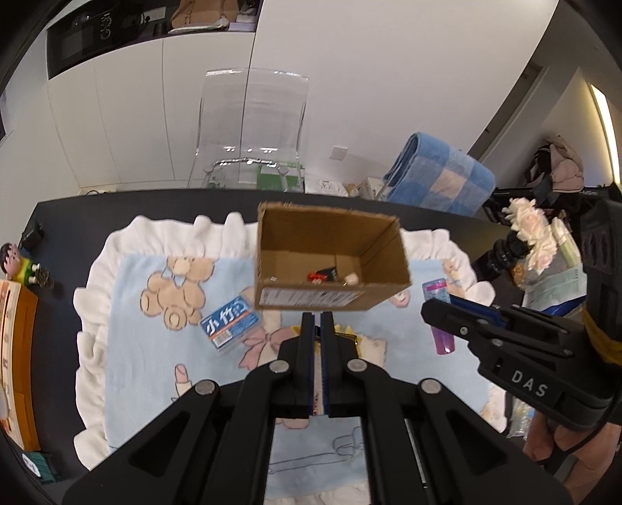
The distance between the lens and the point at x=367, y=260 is 15.5 inches.
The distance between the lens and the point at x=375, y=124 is 44.8 inches.
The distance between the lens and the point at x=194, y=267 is 13.3 inches.
